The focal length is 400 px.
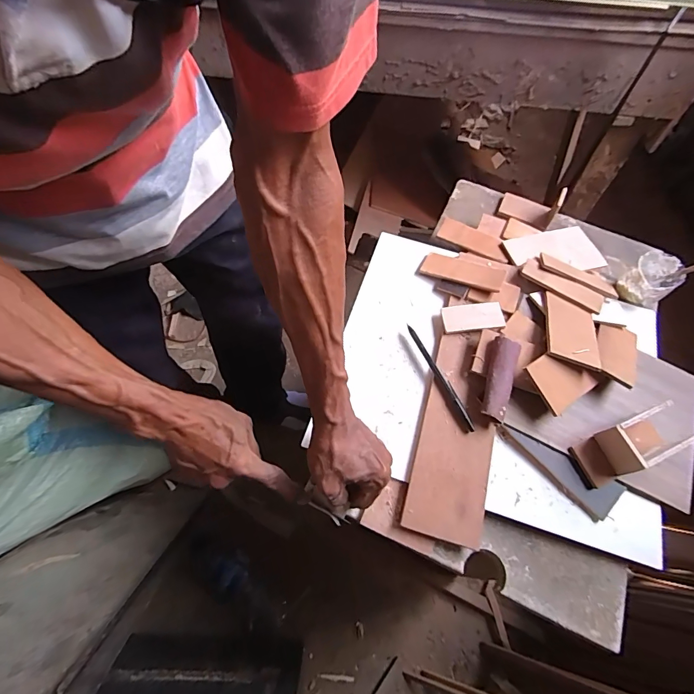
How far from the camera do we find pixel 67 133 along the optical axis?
239 mm

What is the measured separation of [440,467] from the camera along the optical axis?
1.465ft

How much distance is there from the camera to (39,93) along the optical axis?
194mm

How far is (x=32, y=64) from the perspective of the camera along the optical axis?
177 mm

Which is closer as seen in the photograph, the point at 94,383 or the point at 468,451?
the point at 94,383

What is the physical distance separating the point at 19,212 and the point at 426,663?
100.8 centimetres

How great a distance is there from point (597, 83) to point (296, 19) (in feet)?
2.801

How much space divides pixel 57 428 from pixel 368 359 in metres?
0.619

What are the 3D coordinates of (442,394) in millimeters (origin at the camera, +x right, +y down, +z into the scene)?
(115, 57, 484)

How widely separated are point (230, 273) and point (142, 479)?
56.8cm

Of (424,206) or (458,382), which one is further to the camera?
(424,206)

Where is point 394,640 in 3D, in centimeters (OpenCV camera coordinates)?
(9.9, 61.6, 84.4)

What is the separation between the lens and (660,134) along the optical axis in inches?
33.61

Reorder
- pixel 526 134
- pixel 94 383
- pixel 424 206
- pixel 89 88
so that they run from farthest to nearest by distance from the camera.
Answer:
1. pixel 526 134
2. pixel 424 206
3. pixel 94 383
4. pixel 89 88

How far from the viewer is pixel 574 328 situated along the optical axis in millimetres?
507

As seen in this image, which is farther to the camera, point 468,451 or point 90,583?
point 90,583

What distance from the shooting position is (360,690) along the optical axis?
799 millimetres

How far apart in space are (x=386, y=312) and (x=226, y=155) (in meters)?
0.276

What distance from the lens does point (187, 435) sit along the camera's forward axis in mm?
367

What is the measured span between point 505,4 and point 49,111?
788 millimetres

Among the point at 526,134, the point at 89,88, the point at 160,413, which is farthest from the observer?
the point at 526,134

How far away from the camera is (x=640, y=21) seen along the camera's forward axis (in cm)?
68.9

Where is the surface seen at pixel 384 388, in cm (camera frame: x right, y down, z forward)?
(4.6, 5.1, 49.4)
